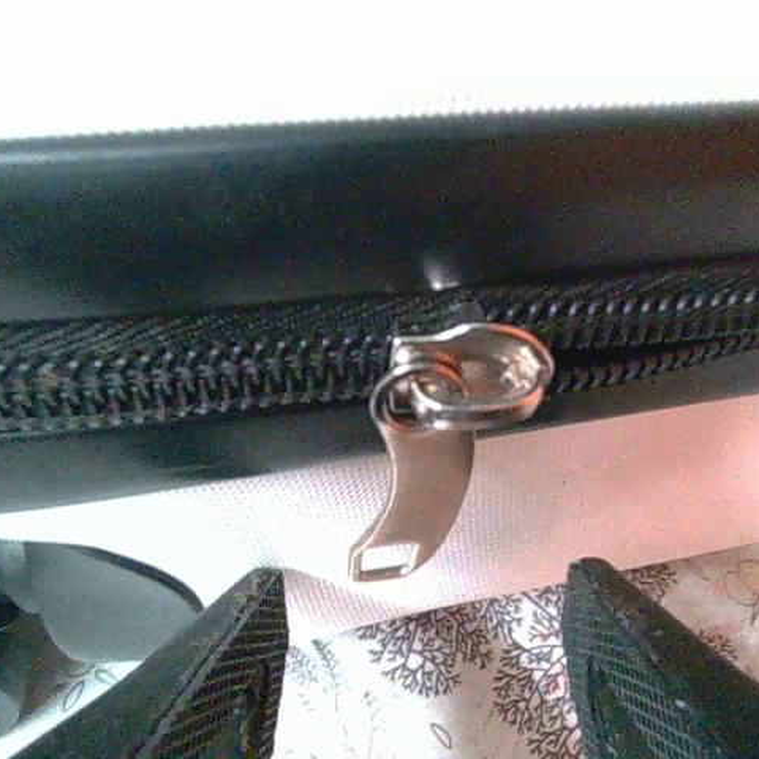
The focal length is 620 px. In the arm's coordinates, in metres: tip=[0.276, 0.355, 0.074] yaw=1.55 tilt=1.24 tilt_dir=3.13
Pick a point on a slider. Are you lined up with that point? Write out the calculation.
Slider: at (475, 372)
Spot straight below the gripper: (426, 591)
Error right in the image ≈ 0.006 m
Error up in the image ≈ 0.007 m
Image right, in the arm's axes = (cos(yaw), sin(yaw)) = (cos(1.55), sin(1.55)) = (0.021, 1.000)
Image up, in the arm's axes = (-sin(yaw), cos(yaw)) = (-1.000, 0.021)
Move = error right × image right + error up × image up = 0.006 × (0.021, 1.000) + 0.007 × (-1.000, 0.021) = (-0.007, 0.006) m
Goal = tip + move = (0.276, 0.355) + (-0.007, 0.006) = (0.269, 0.361) m
Distance to move = √((-0.007)² + 0.006²) = 0.009 m
Lined up (within 0.02 m)? 0.009 < 0.02, so yes
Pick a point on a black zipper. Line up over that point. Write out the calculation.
Black zipper: at (143, 380)
Spot straight below the gripper: (426, 591)
Error right in the image ≈ -0.031 m
Error up in the image ≈ 0.003 m
Image right, in the arm's axes = (cos(yaw), sin(yaw)) = (cos(1.55), sin(1.55)) = (0.021, 1.000)
Image up, in the arm's axes = (-sin(yaw), cos(yaw)) = (-1.000, 0.021)
Move = error right × image right + error up × image up = -0.031 × (0.021, 1.000) + 0.003 × (-1.000, 0.021) = (-0.004, -0.031) m
Goal = tip + move = (0.276, 0.355) + (-0.004, -0.031) = (0.272, 0.324) m
Distance to move = √((-0.004)² + (-0.031)²) = 0.031 m
Already lined up (within 0.02 m)? 0.031 ≥ 0.02, so no
